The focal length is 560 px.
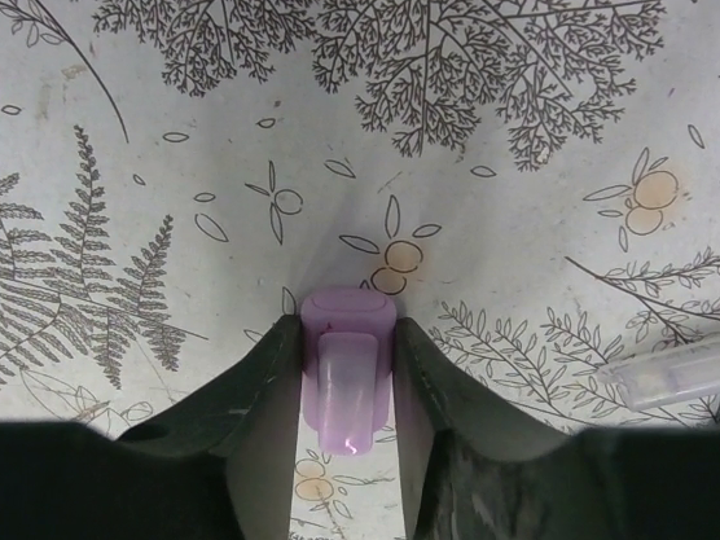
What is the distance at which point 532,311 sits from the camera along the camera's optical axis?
148mm

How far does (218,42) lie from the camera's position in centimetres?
11.6

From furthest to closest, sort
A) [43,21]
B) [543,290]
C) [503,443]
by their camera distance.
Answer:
1. [543,290]
2. [43,21]
3. [503,443]

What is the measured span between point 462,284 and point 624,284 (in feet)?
0.135

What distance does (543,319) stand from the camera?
0.489ft

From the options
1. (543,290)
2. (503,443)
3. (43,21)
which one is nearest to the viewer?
(503,443)

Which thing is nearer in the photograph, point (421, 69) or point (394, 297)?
point (421, 69)

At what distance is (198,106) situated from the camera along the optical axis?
0.123m

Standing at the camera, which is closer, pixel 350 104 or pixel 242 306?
pixel 350 104

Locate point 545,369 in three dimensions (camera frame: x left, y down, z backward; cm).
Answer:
(-5.2, 2.8, -15.8)

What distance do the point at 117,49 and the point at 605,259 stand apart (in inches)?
4.85

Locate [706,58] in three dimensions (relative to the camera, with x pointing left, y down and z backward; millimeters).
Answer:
(-72, -44, -116)

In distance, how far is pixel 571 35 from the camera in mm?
114

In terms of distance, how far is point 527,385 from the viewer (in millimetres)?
161

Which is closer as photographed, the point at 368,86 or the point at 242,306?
the point at 368,86

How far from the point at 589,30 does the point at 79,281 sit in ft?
0.445

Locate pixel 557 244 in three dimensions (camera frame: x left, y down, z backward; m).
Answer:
(-0.048, -0.006, -0.138)

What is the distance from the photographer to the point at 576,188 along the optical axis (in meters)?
0.131

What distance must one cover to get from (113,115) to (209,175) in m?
0.024

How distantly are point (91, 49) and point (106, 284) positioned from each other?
5.9 centimetres

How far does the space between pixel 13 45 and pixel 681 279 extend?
0.543 feet

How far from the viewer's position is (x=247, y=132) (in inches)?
4.94

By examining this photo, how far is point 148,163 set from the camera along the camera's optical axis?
12.9 centimetres
